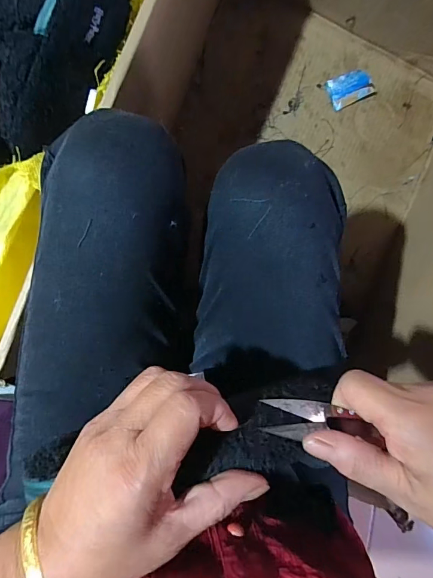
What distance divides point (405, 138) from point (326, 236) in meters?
0.555

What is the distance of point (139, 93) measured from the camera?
0.436m

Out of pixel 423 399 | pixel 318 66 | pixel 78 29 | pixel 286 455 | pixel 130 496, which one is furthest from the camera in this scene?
pixel 318 66

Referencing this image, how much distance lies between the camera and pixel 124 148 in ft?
0.815

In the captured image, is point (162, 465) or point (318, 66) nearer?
point (162, 465)

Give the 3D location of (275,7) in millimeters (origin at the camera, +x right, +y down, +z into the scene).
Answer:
(100, -480, 657)

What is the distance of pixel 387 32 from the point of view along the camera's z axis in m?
0.620

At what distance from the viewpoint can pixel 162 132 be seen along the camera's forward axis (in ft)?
0.880

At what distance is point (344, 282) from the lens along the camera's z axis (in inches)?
28.14

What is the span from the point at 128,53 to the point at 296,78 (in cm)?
40.4

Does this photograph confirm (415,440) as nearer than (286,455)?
Yes

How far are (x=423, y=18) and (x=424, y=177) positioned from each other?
9.87 inches

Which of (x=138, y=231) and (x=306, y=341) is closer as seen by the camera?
(x=138, y=231)

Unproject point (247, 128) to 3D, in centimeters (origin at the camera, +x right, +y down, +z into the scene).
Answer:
(5.6, -28.6, 68.4)

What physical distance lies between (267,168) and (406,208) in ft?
1.795

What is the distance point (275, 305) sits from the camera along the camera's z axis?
0.933 ft

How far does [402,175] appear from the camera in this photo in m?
0.714

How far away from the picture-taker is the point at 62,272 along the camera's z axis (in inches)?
10.37

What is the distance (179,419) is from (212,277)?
6.10 inches

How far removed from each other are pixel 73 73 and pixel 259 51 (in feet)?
1.339

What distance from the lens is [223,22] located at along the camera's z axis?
652 mm

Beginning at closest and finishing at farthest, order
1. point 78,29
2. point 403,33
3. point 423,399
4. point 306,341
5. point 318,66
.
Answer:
point 423,399 < point 306,341 < point 78,29 < point 403,33 < point 318,66

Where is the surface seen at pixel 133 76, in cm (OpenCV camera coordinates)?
(-8.6, -22.0, 39.7)
